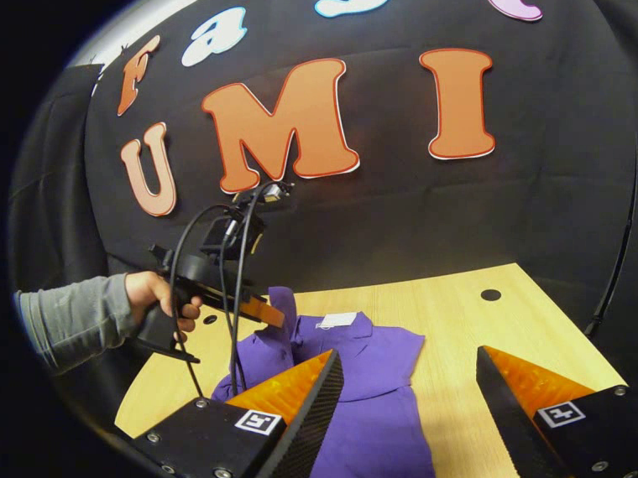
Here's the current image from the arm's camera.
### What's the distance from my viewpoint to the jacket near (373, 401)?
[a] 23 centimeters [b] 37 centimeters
[b] 37 centimeters

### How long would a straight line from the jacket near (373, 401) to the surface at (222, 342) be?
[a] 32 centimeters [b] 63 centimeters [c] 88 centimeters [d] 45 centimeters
[d] 45 centimeters

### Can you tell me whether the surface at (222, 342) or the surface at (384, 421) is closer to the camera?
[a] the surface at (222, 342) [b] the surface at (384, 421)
[b] the surface at (384, 421)

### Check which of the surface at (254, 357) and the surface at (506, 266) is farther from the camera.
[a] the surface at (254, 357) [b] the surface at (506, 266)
[b] the surface at (506, 266)

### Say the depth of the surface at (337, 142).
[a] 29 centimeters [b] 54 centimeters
[b] 54 centimeters

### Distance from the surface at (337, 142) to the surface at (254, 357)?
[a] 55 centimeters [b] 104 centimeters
[a] 55 centimeters

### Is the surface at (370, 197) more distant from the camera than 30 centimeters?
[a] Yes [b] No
[a] Yes

